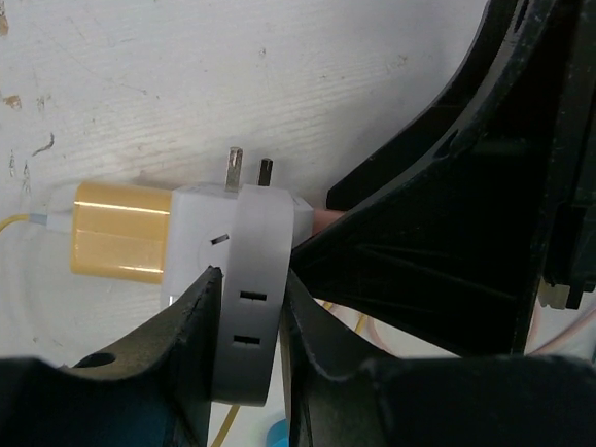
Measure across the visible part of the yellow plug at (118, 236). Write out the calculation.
Real size ≈ 4.1 cm
Edge pixels: (113, 277), (125, 185)
Size in pixels = sqrt((125 - 113)^2 + (277 - 185)^2) = 93 px
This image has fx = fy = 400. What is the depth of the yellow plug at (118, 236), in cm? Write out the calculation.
Distance from the camera = focal length * real size / size in pixels = 400 * 4.1 / 93 = 17.6 cm
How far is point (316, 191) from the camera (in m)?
0.220
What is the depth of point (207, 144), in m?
0.215
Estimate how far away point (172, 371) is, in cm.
7.2
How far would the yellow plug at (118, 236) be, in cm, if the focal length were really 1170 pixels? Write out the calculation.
Distance from the camera = focal length * real size / size in pixels = 1170 * 4.1 / 93 = 51.6 cm
